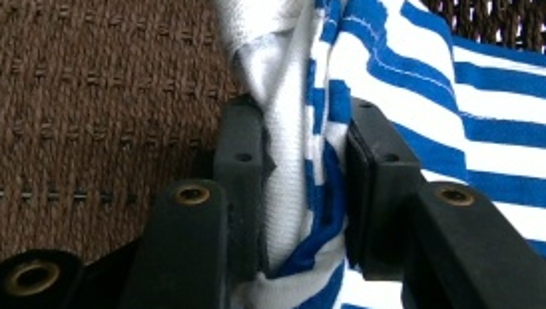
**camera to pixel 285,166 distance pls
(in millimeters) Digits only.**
92

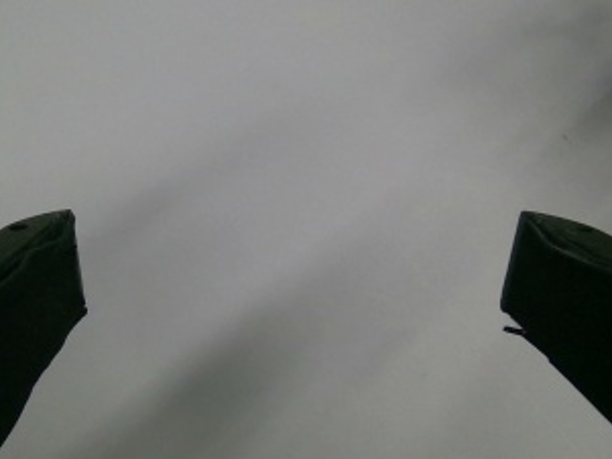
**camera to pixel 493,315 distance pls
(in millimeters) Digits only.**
184

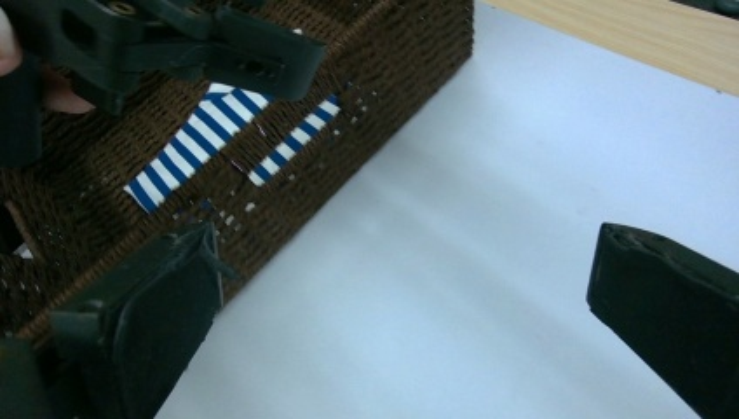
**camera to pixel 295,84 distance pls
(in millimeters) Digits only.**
145

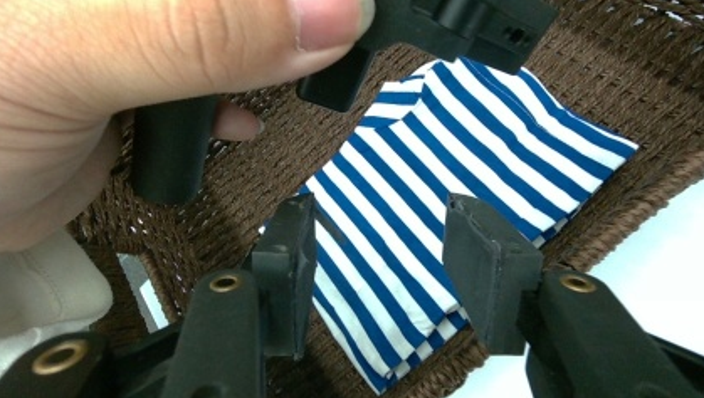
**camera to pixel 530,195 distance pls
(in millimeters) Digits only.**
216

